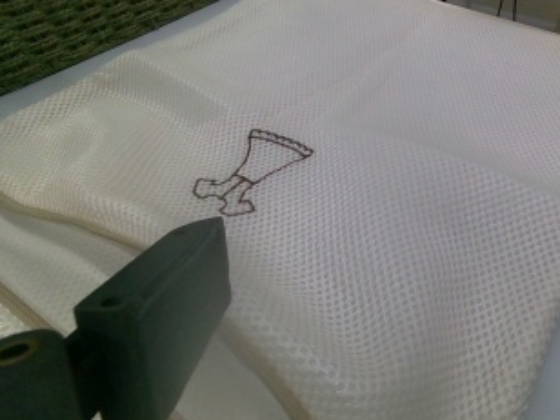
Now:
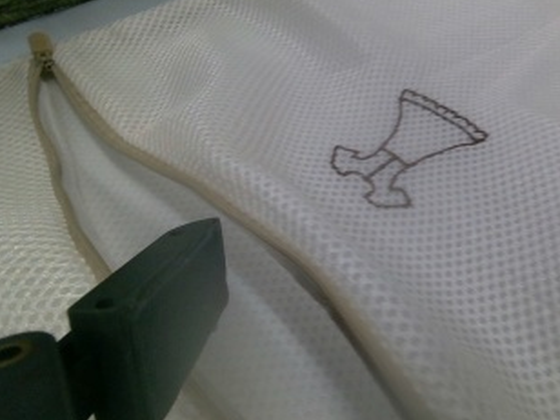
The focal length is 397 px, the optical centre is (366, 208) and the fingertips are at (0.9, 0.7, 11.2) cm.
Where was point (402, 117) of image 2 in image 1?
[251, 149]
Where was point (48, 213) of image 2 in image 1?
out of view
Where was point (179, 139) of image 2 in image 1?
[65, 193]
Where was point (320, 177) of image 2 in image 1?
[183, 202]
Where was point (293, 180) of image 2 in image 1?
[160, 207]
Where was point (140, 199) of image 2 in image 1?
[33, 244]
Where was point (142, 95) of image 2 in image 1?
[35, 167]
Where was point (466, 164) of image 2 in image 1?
[297, 174]
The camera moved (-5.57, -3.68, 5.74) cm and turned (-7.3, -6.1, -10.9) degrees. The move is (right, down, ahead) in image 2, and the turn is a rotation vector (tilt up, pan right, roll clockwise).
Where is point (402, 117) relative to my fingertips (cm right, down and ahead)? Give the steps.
In image 1: (251, 149)
Lens distortion: small
Corrected for the turn = (251, 149) rotated by (7.3, 6.1, 10.9) degrees = (311, 81)
Parallax in x = 311 - 402 = -91 px
Pixels from centre = 311 - 366 = -55 px
Depth = (focal length * move right - pixels from centre * move ahead) / parallax = (397 * (-5.57) - (-55) * 5.74) / (-91) = (-2211.29 - (-315.7)) / (-91) = -1895.59 / (-91) = 20.8 cm
Right of the camera = (x - centre x) * depth / focal length = (402 - 366) * 20.8 / 397 = 1.9 cm
Down from the camera = (y - centre y) * depth / focal length = (117 - 208) * 20.8 / 397 = -4.8 cm
Offset = (right, down, depth) - fingertips = (1.9, -4.8, 20.8) - (0.9, 0.7, 11.2) = (1.0, -5.5, 9.6) cm
Between the fingers? no
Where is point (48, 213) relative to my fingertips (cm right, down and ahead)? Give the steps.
In image 1: out of view, so can't triangulate
Estimated depth: about 16.6 cm
Right of the camera: about -13.5 cm
Down from the camera: about 0.2 cm
Offset = (right, down, depth) - fingertips = (-13.5, 0.2, 16.6) - (0.9, 0.7, 11.2) = (-14.4, -0.5, 5.4) cm
Between the fingers? no
